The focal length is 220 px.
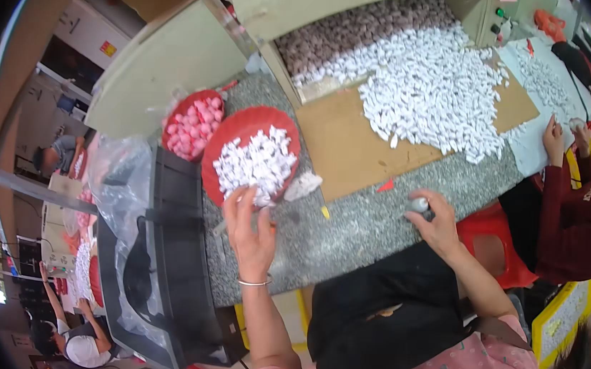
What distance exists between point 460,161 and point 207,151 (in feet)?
1.909

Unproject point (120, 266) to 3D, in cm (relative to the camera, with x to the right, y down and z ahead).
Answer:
(-51.4, 23.5, 45.7)

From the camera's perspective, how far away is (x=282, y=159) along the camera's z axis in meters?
0.466

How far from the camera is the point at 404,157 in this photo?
402 millimetres

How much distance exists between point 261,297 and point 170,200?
1.065 ft

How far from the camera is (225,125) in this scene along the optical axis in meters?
0.529

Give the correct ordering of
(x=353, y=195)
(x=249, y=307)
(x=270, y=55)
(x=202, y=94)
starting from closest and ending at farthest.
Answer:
1. (x=249, y=307)
2. (x=270, y=55)
3. (x=353, y=195)
4. (x=202, y=94)

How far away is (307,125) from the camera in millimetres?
489

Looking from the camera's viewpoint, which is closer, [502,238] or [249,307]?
[249,307]

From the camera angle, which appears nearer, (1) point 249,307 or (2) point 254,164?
(1) point 249,307

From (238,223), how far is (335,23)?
57.5cm

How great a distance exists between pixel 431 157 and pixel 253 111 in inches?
16.29

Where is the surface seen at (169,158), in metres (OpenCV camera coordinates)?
(-0.295, -0.062, 0.454)

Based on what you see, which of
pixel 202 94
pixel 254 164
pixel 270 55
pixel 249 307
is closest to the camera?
pixel 249 307

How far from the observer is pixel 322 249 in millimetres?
415

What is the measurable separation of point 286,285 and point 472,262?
0.363m

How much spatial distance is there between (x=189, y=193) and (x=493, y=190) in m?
0.719

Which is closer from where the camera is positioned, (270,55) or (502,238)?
(270,55)

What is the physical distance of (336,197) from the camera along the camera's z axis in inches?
17.01

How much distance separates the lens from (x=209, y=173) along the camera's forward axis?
51.1 centimetres

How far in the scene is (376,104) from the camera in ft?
1.391

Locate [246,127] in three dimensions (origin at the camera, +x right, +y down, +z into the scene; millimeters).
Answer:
(-125, -144, 536)

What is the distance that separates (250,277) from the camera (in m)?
0.304
